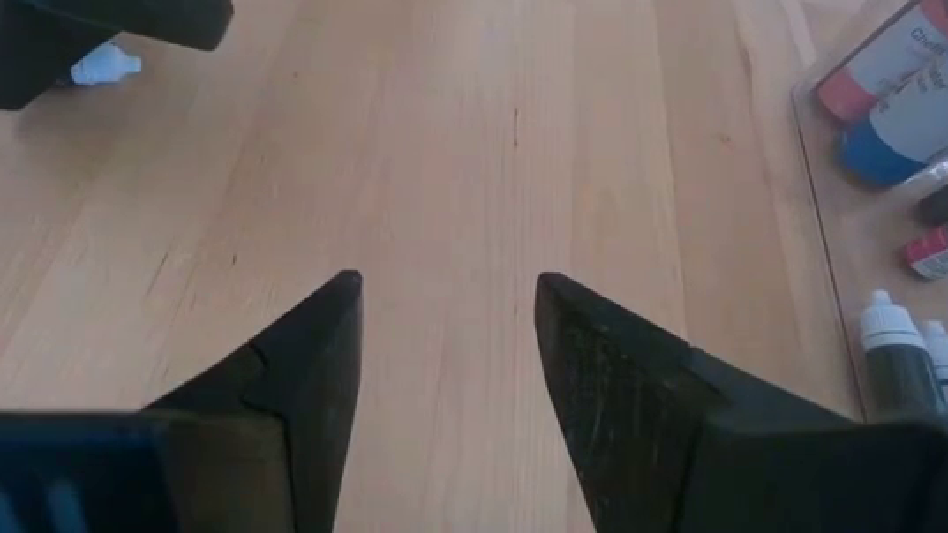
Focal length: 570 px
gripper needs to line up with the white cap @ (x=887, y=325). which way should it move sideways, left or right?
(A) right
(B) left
(A) right

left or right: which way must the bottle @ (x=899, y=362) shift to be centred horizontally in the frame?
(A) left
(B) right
(A) left

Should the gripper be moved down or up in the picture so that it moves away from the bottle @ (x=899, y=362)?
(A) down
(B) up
(B) up

